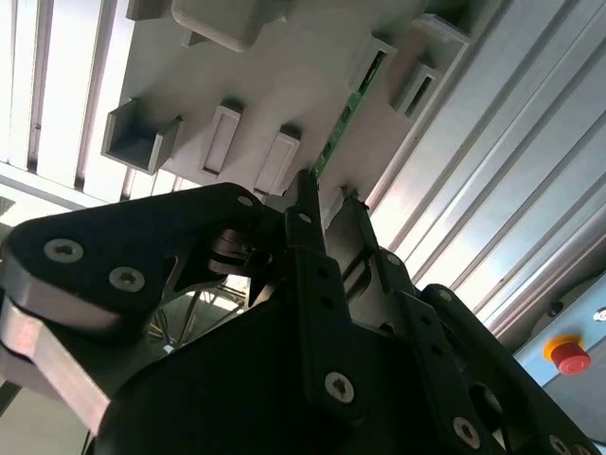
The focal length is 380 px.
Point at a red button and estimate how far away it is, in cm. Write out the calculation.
Pixel: (569, 355)
Endpoints: (559, 370), (581, 348)
Span in pixels = √((581 - 559)² + (370 - 348)²) = 31 px
Actual span ≈ 2.8 cm
Depth = focal length · actual span / span in pixels = 380 · 2.8 / 31 = 34.3 cm
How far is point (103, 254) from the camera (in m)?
0.075
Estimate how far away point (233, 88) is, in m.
0.270
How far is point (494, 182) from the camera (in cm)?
31.0
